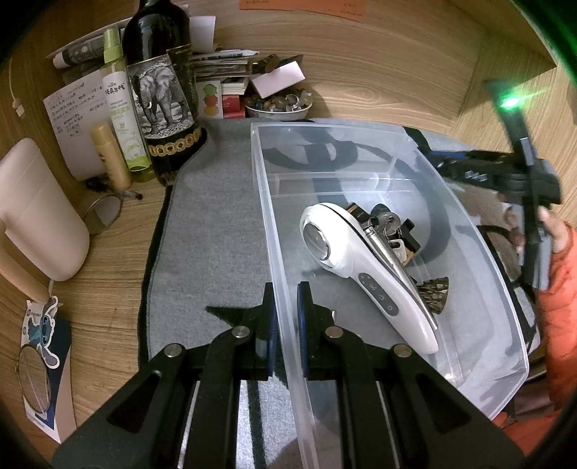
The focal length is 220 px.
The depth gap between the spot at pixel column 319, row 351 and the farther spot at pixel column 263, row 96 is 20.3 cm.
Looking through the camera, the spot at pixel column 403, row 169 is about 21.2 cm away.
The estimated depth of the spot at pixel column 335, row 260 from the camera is 16.0 cm.
